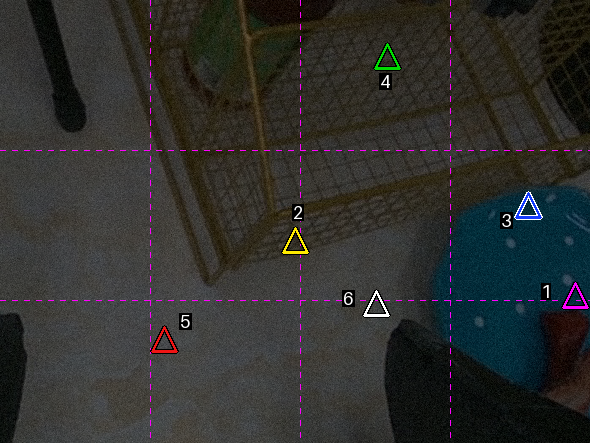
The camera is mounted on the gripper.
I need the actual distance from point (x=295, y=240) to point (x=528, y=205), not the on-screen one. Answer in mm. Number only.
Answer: 168
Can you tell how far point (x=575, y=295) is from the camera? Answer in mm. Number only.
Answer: 512
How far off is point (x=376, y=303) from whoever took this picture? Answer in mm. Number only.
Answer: 468
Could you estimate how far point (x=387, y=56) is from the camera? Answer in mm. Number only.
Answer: 543
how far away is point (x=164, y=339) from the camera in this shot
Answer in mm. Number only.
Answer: 411
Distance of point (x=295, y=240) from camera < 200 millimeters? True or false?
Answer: false
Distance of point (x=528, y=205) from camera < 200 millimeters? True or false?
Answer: false
